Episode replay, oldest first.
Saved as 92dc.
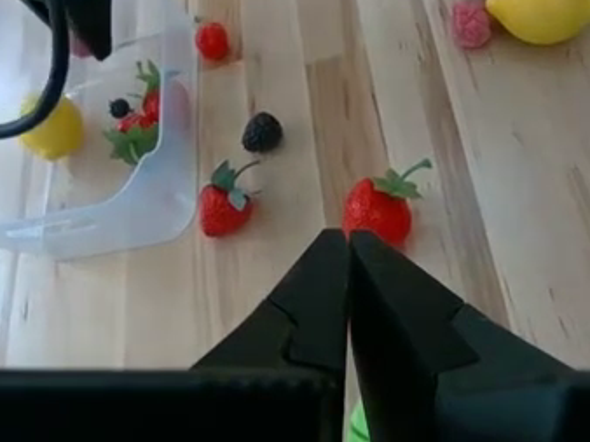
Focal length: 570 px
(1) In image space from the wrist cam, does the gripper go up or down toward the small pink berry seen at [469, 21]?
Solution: up
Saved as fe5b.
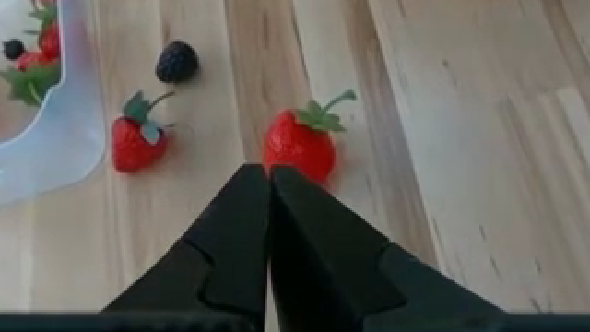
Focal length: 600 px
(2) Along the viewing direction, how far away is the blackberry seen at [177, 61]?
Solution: 349 mm
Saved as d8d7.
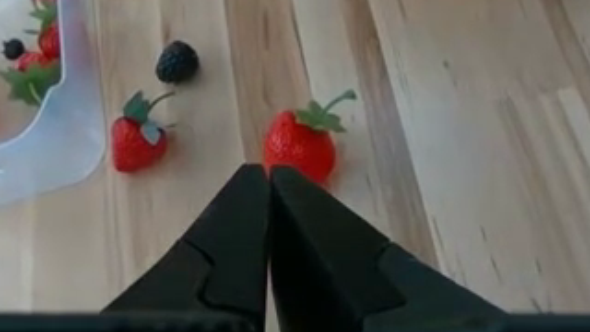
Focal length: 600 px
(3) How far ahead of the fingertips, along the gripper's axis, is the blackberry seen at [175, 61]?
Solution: 238 mm
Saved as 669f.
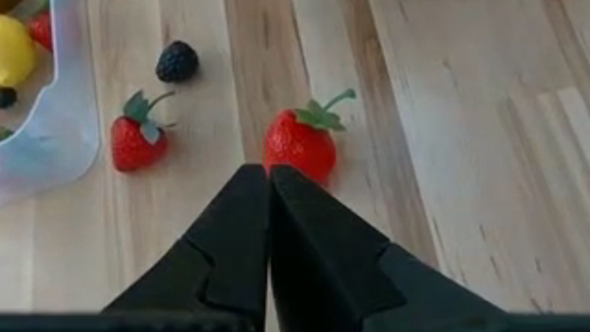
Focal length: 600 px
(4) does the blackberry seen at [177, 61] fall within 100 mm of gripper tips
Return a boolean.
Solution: false
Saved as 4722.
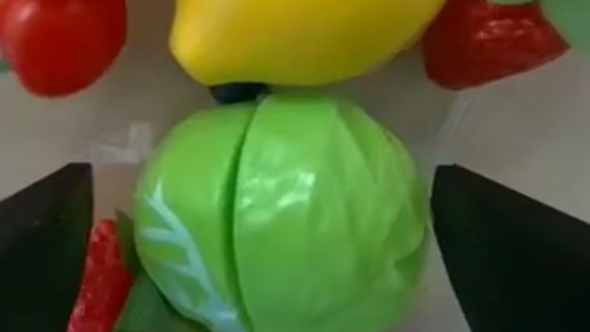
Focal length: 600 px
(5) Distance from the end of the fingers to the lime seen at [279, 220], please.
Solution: 16 mm
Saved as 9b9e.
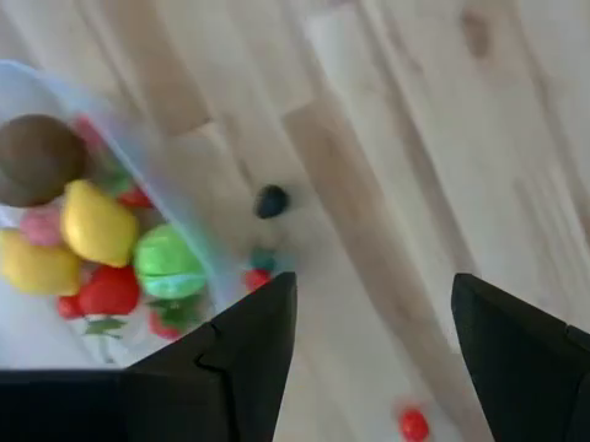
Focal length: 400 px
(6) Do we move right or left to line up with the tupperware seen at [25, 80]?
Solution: left
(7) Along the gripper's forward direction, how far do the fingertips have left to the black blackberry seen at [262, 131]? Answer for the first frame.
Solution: 238 mm
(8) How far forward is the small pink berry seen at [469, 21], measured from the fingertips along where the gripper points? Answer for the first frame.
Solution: 252 mm
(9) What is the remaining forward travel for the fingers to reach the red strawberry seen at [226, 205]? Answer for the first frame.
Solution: 209 mm
